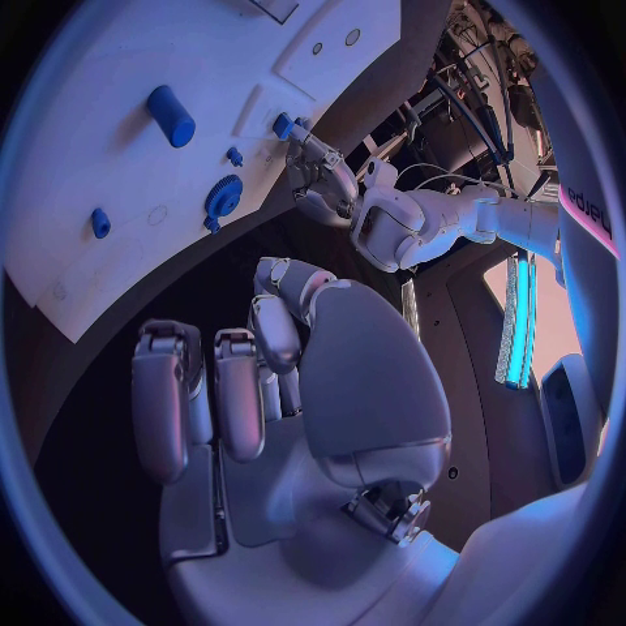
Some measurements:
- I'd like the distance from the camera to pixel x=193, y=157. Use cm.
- 12 centimetres
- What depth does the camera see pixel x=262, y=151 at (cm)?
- 21 centimetres
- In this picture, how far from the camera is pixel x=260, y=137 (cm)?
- 17 centimetres
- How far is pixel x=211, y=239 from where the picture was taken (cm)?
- 30 centimetres
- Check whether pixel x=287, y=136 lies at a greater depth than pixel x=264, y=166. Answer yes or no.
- no
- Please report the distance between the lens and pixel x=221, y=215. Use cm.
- 22 centimetres
